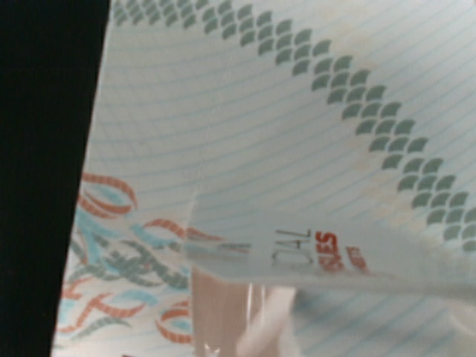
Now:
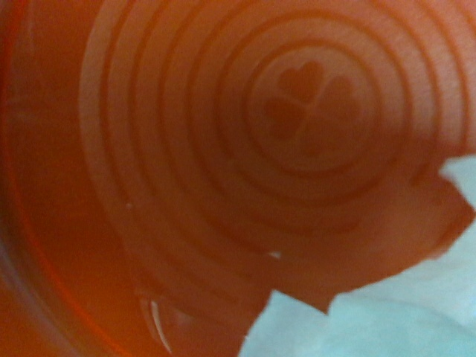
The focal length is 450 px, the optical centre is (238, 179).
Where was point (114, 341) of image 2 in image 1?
out of view
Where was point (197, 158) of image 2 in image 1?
out of view
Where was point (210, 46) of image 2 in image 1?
out of view
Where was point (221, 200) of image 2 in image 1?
out of view
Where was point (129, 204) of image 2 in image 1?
out of view
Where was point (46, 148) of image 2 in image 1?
out of view
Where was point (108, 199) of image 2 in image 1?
out of view
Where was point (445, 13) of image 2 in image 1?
out of view
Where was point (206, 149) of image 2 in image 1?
out of view
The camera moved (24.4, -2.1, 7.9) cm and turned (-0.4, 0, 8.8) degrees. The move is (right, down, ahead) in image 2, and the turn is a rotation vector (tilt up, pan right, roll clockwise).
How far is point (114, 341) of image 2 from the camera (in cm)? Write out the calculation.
In image 1: out of view, so can't triangulate
Depth by eye ~ 11.1 cm
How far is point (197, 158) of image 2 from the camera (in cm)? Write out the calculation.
In image 1: out of view, so can't triangulate
Depth by eye ~ 11.0 cm
